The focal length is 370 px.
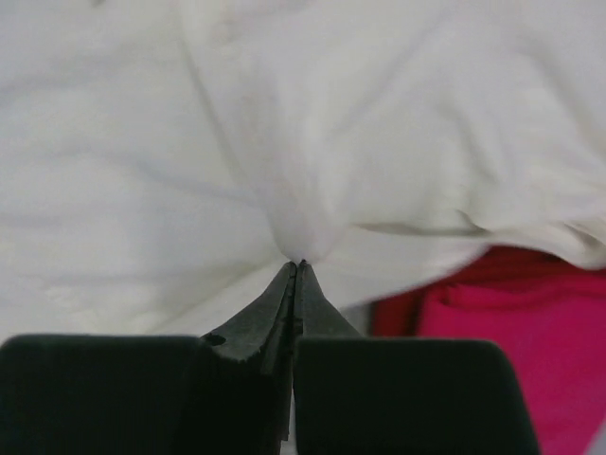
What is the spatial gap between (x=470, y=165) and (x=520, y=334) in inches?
4.15

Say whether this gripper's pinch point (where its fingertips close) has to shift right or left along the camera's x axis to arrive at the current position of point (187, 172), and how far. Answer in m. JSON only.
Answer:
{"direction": "left", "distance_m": 0.057}

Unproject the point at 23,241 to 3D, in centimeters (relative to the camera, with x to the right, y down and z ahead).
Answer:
(-15.0, 0.8, 19.2)

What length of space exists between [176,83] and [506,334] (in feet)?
0.731

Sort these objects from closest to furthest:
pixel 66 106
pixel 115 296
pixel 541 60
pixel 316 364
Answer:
pixel 316 364, pixel 66 106, pixel 541 60, pixel 115 296

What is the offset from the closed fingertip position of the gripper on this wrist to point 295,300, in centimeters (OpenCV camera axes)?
(0.1, 0.2, -4.7)

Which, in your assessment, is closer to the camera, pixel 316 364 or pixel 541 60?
pixel 316 364

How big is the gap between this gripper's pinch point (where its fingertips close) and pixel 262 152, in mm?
68

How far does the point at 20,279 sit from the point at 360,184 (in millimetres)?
193

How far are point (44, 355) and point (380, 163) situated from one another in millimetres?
182

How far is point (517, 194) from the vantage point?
0.704ft

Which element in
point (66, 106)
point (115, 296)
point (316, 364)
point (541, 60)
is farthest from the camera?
point (115, 296)

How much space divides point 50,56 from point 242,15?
0.269 feet

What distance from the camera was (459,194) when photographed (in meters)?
0.215

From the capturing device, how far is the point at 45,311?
21.6 centimetres

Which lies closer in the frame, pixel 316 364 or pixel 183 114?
pixel 316 364

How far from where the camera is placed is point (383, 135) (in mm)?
193

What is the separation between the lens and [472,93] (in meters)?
0.191

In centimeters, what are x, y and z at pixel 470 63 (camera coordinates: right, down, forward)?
(8.0, -8.0, 18.4)

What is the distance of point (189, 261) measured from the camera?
21.4 centimetres

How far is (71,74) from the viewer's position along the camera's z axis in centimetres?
15.8

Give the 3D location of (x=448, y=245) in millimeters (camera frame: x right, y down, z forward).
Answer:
(80, 11, 215)

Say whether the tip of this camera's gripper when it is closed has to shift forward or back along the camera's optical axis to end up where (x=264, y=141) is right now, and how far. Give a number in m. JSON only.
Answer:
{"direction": "forward", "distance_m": 0.033}

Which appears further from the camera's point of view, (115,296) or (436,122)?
(115,296)

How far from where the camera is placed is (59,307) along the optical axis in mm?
216

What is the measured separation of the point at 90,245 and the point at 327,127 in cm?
14.1

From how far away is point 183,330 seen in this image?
0.777ft
